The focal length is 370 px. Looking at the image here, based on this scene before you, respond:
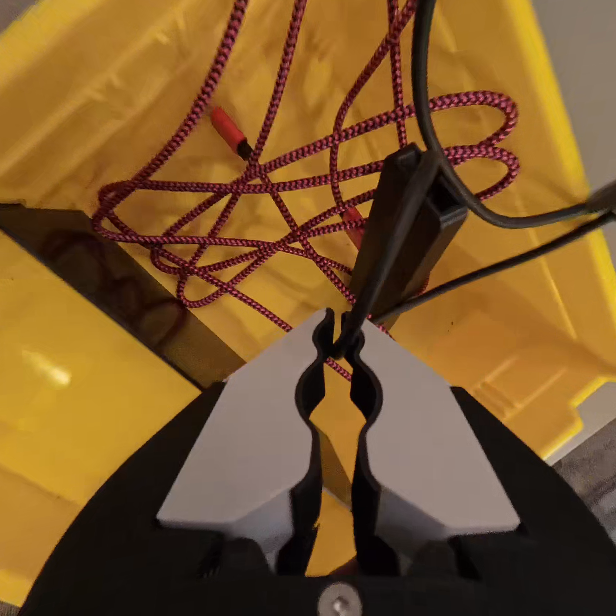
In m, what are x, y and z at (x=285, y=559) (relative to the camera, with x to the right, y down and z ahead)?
(-0.011, 0.133, 0.185)

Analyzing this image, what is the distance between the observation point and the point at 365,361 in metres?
0.102

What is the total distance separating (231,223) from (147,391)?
0.101 m

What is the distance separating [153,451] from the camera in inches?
3.03

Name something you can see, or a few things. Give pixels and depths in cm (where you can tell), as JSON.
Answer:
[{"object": "yellow bin", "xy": [36, 122], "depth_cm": 10.6}, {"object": "dark divider", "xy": [109, 262], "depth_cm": 15.9}, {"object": "black USB hub", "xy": [404, 232], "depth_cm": 10.8}, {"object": "red-and-black braided USB cable", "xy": [278, 204]}]

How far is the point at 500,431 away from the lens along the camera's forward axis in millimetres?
76

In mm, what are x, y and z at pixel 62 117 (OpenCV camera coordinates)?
(-63, -48, 112)

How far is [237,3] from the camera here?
4.27 inches

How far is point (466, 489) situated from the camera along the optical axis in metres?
0.064

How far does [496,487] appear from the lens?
0.209 ft

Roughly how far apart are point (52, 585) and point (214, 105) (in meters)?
0.184

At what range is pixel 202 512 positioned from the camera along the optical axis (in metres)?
0.063

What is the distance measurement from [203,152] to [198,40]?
0.066m

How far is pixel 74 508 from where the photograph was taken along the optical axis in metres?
0.216

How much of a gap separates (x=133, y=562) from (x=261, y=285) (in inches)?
6.37
